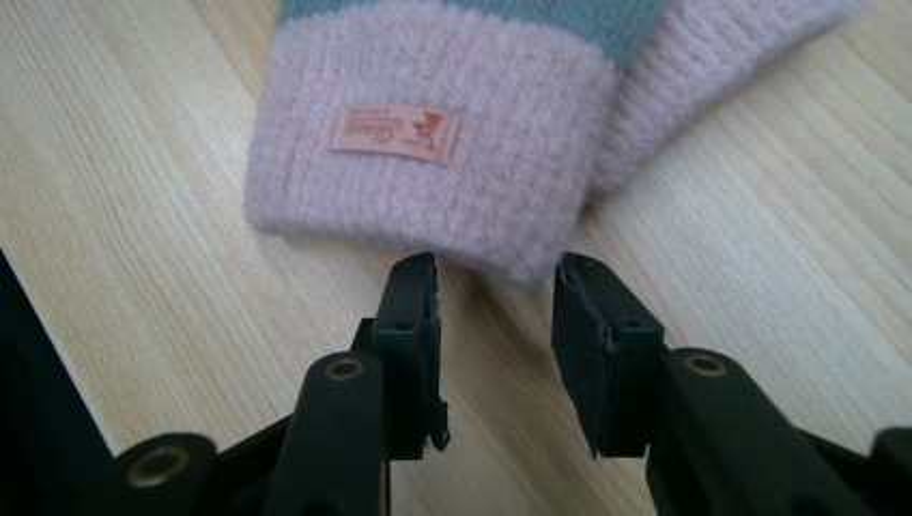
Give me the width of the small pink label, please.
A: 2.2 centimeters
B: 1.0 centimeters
B
